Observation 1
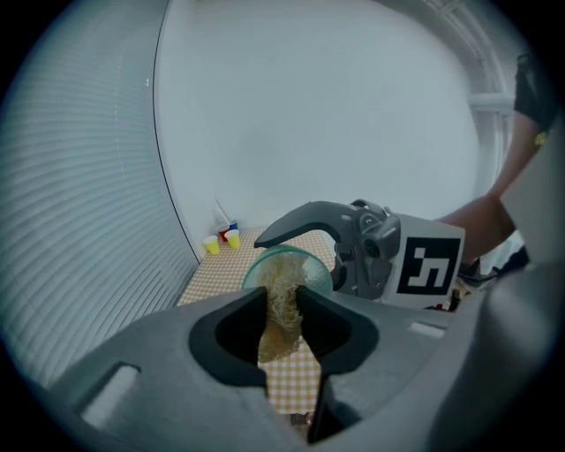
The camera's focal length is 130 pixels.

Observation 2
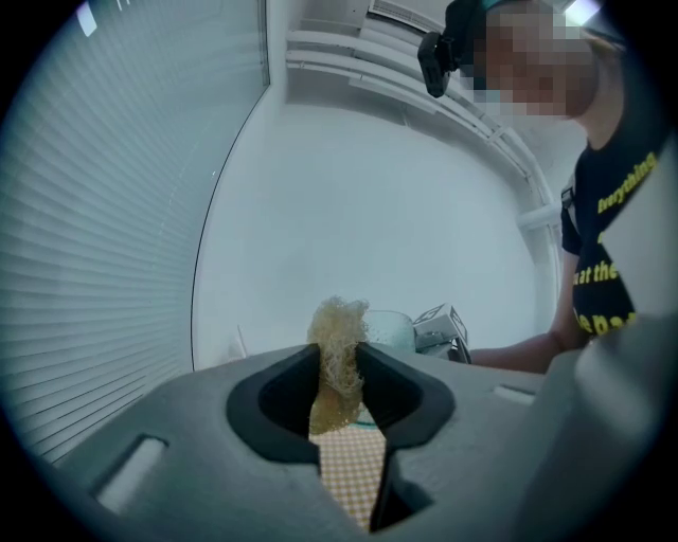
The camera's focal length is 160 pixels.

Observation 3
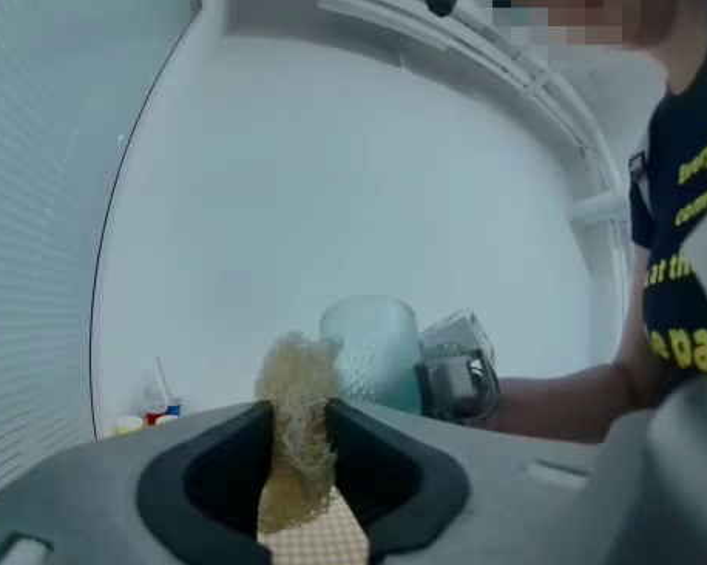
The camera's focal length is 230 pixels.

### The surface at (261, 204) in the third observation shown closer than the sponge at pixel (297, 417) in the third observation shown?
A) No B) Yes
A)

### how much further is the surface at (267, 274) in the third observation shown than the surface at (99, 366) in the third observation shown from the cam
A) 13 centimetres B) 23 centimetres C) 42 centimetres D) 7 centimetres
C)

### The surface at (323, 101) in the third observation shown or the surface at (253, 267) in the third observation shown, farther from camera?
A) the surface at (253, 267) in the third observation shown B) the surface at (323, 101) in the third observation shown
B)

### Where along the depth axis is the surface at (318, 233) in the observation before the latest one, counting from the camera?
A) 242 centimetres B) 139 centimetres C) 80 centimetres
C)

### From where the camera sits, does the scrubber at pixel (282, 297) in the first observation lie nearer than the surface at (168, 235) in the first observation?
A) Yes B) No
A)

